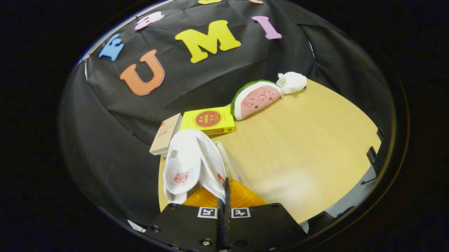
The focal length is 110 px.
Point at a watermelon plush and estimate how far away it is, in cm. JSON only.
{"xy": [261, 92], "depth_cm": 50.7}
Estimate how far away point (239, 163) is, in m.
0.39
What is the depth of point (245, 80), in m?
0.74
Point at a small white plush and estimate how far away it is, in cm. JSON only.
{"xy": [292, 81], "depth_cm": 50.3}
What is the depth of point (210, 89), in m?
0.73
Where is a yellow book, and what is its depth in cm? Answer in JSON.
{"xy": [209, 120], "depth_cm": 54.8}
